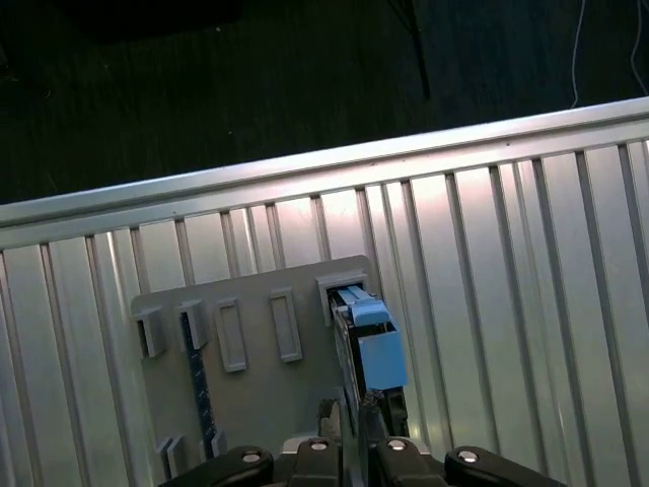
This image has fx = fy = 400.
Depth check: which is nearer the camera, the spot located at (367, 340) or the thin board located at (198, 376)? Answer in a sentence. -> Between the spot located at (367, 340) and the thin board located at (198, 376), the one closer to the camera is the spot located at (367, 340).
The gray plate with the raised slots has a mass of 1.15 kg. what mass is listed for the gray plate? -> 1.15 kg
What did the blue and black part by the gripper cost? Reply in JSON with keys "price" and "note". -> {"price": null, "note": "can't tell the price from a photo"}
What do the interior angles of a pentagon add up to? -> 540 degrees
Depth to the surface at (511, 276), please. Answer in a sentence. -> In this image, the depth of the surface at (511, 276) is roughly 35.2 centimeters.
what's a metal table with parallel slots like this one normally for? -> Clamping or bolting things down
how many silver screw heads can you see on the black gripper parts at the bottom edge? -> There are four silver screw heads.
